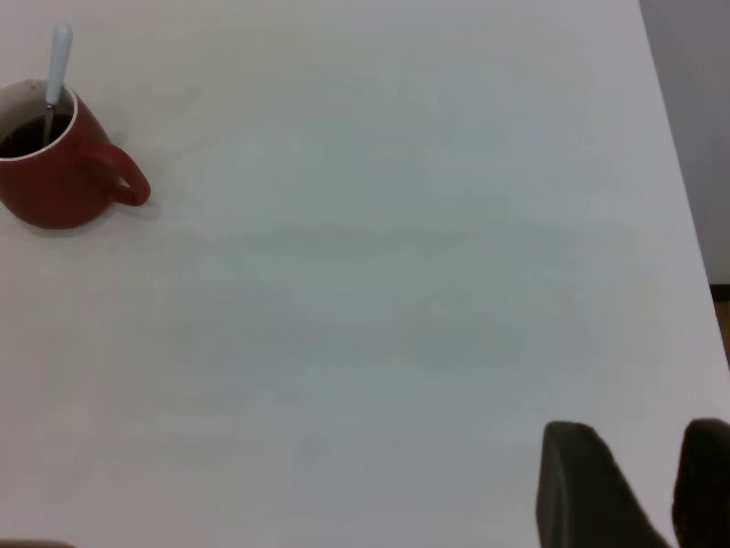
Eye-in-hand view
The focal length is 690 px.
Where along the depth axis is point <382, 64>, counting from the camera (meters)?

It's about 0.65 m away.

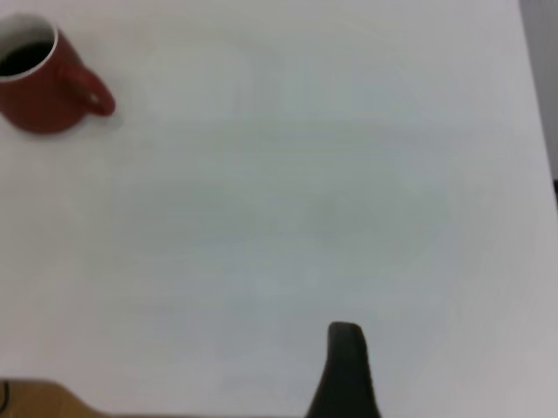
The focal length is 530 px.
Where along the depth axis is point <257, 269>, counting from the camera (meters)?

It's about 0.49 m away.

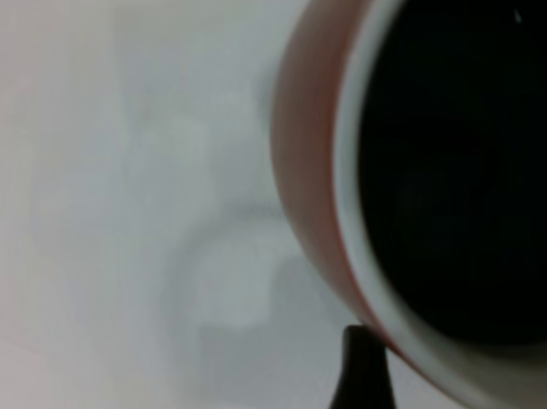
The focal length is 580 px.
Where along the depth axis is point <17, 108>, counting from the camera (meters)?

It's about 0.17 m away.

